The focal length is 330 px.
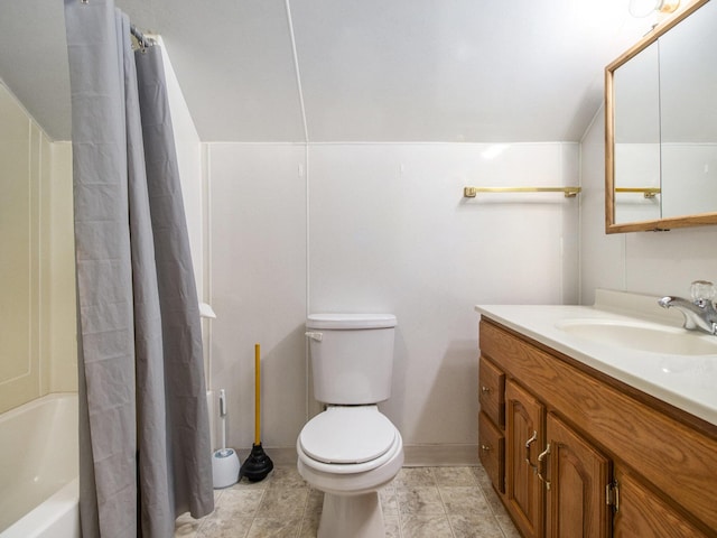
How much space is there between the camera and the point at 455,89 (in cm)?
149

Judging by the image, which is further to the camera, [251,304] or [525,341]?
[251,304]

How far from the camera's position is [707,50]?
1.02 meters

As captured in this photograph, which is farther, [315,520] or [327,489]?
[315,520]

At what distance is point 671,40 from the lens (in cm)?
114

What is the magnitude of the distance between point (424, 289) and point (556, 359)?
0.83 metres

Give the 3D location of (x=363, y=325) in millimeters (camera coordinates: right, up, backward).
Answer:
(24, -264, -1533)

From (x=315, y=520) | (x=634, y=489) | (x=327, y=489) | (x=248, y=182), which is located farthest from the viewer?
(x=248, y=182)

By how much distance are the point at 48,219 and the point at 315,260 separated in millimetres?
1197

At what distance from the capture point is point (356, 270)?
1711 millimetres

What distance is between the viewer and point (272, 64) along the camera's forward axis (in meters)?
1.38

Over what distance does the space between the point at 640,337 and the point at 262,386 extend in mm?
1613

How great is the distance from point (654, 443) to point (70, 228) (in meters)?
2.11

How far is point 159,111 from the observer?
1039 mm

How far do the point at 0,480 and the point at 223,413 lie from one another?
0.78 metres

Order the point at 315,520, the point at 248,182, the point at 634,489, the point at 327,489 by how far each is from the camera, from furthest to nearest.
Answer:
the point at 248,182
the point at 315,520
the point at 327,489
the point at 634,489

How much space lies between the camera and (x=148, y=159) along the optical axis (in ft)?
3.42

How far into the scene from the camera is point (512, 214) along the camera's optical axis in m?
1.71

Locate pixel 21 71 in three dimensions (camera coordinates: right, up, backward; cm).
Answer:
(-127, 75, -124)

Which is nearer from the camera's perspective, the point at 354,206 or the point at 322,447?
the point at 322,447

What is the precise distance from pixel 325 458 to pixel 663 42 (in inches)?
73.4

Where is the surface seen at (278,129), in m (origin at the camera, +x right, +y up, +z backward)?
(-0.40, 0.69, -1.63)

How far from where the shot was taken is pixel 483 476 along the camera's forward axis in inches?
64.4
